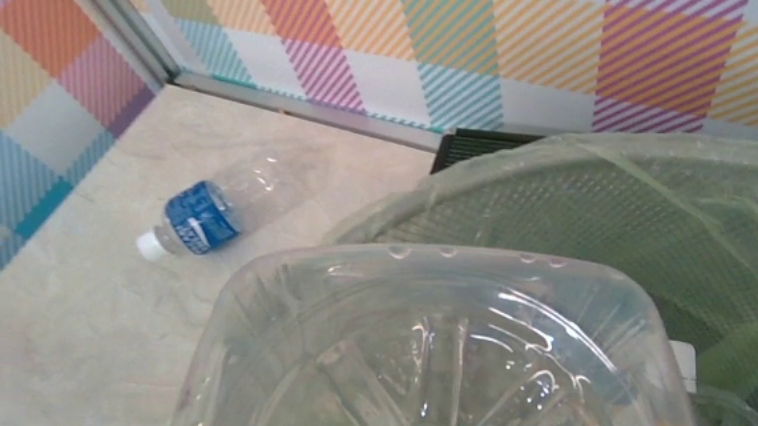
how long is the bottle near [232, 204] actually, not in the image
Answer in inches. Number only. 6.8
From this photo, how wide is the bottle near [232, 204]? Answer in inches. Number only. 2.5
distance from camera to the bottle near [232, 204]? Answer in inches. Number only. 20.8
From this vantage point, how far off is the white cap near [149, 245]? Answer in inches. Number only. 20.0
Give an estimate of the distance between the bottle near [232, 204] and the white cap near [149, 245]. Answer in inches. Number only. 3.4
